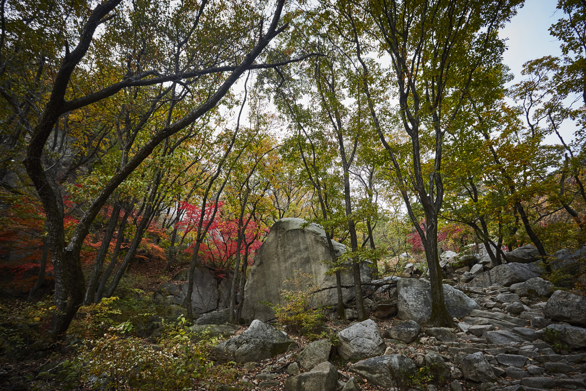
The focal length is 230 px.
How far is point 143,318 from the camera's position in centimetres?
845

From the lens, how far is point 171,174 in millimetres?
9672

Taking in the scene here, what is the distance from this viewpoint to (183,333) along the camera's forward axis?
12.1 ft

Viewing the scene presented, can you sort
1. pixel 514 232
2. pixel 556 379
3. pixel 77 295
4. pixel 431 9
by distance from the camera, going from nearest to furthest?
pixel 556 379 → pixel 77 295 → pixel 431 9 → pixel 514 232

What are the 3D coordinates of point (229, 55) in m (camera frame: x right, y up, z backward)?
(-2.16, 4.73, -7.63)

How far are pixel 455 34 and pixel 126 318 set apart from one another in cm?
1392

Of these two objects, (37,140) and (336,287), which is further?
(336,287)

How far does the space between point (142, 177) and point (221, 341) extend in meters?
6.09

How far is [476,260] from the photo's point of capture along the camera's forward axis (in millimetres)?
13438

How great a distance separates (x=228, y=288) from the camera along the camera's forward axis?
1430cm

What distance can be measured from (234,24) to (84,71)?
526cm

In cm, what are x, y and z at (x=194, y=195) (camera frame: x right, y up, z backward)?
(-515, 1, -1179)

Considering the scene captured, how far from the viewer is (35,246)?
8359 mm

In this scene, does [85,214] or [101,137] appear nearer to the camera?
[85,214]

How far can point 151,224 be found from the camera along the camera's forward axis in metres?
13.0

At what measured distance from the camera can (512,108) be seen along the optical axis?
10.3m

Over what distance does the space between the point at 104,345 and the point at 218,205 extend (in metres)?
10.2

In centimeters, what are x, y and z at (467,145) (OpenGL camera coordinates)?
(554, 158, -717)

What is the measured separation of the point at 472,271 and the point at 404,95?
10.9 meters

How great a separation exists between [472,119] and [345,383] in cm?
806

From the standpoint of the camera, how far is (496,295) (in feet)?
27.2

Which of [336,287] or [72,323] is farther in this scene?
[336,287]

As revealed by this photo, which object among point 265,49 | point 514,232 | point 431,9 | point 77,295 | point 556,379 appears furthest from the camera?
point 514,232
